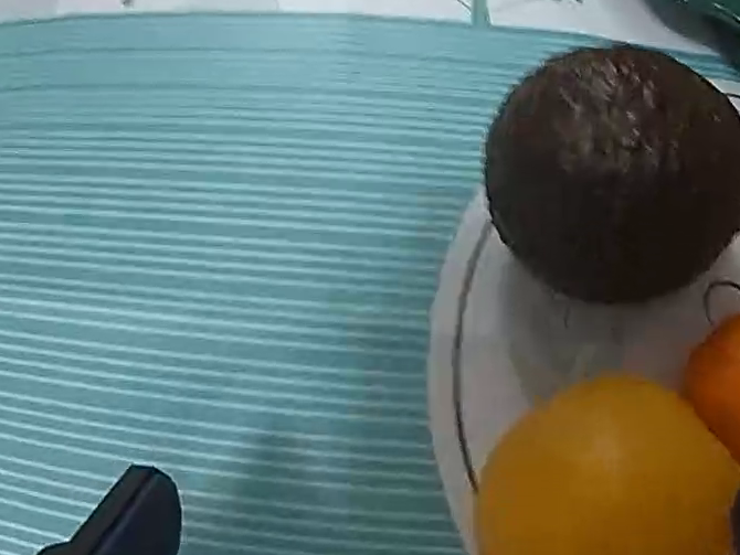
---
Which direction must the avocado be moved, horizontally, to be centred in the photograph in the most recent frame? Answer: Left.
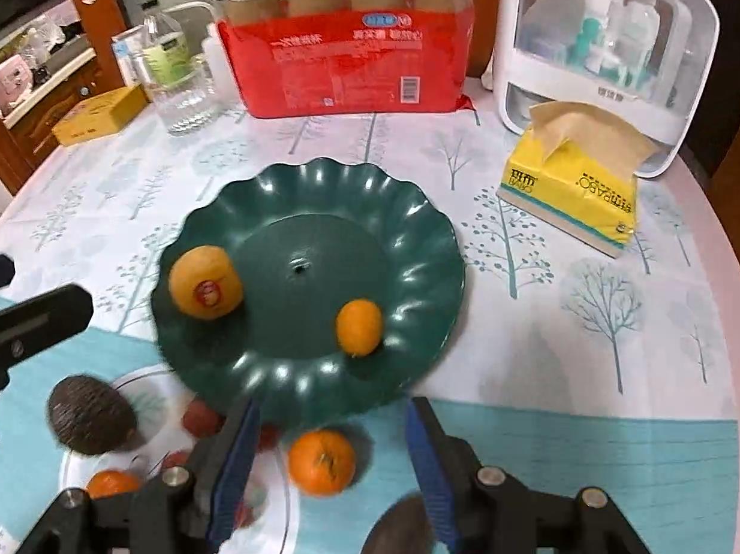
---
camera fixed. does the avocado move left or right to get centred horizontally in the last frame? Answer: Right.
